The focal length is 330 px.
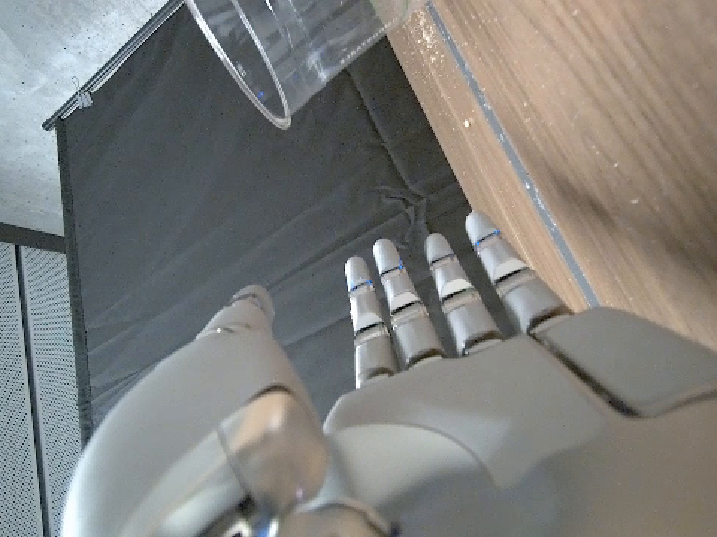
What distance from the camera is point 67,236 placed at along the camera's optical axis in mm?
871

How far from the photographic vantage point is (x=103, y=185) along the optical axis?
860 millimetres

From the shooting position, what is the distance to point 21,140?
1148 mm

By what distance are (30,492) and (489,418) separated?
1677 millimetres

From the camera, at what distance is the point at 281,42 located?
6.03 inches

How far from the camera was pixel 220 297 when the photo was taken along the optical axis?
2.102 feet

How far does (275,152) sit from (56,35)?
0.782 m

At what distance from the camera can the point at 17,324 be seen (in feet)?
4.327

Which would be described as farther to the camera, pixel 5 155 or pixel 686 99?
pixel 5 155

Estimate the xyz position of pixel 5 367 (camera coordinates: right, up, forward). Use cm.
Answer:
(-126.2, -32.9, 123.4)

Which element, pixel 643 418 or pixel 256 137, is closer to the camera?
pixel 643 418

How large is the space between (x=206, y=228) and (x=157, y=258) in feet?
0.447

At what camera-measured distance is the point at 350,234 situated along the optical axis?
0.569 meters

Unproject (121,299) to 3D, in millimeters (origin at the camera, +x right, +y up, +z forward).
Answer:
(-513, -62, 742)

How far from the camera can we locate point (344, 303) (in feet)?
1.808

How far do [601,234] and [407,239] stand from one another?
37.5 cm

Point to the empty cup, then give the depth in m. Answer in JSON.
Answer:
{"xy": [292, 48], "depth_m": 0.156}

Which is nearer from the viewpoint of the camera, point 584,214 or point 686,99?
point 686,99
